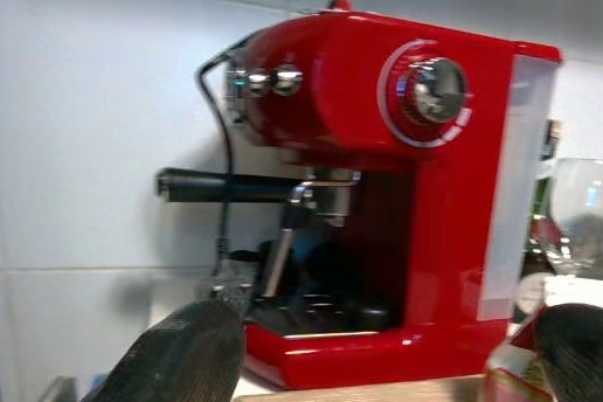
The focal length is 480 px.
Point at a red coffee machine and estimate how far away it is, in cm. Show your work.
Location: (420, 119)
Edge pixels: (330, 386), (403, 20)
Size in the image = sqrt((403 - 330)^2 + (386 - 20)^2) = 373 px
True size ≈ 26.8 cm
Distance = focal length * true size / size in the image = 480 * 26.8 / 373 = 34.5 cm
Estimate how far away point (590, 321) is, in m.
0.09
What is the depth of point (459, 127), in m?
0.35
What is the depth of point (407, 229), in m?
0.38
